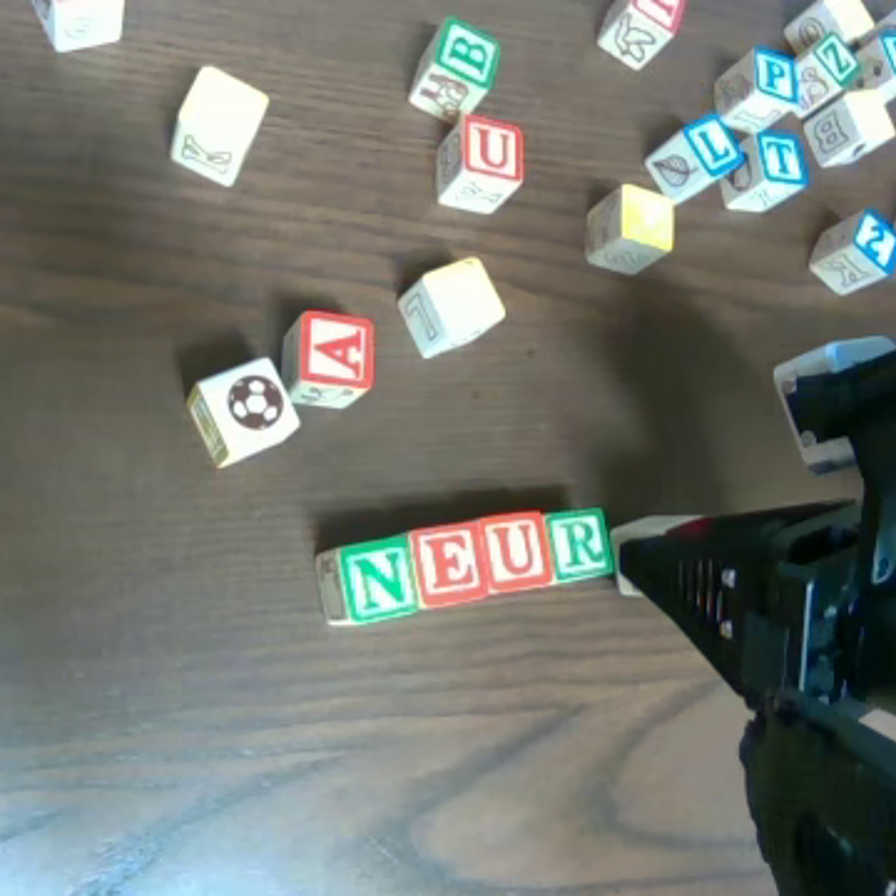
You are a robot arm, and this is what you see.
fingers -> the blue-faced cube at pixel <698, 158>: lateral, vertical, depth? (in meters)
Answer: 0.180 m to the right, 0.025 m up and 0.366 m forward
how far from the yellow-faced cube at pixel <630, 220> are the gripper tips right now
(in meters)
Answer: Approx. 0.351 m
